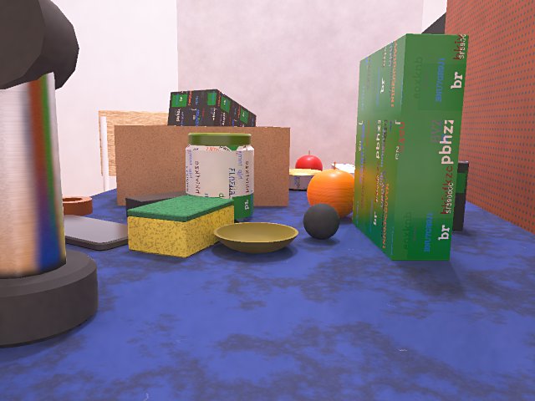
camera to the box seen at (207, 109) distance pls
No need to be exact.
Approx. 757 mm.
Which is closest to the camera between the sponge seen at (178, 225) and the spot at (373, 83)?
The sponge seen at (178, 225).
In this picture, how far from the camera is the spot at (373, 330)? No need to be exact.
Approx. 270 mm.
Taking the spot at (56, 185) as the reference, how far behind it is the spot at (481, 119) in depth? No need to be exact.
Approx. 502 mm.
